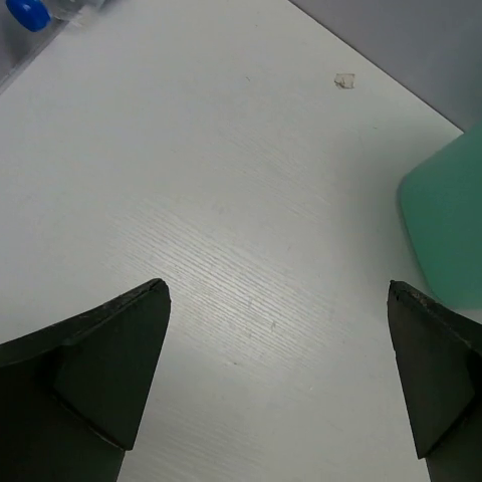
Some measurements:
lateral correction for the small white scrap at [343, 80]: right: 7 cm
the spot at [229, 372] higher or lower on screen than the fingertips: lower
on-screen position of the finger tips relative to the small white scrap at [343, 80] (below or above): below
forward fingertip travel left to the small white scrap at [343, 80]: 38 cm
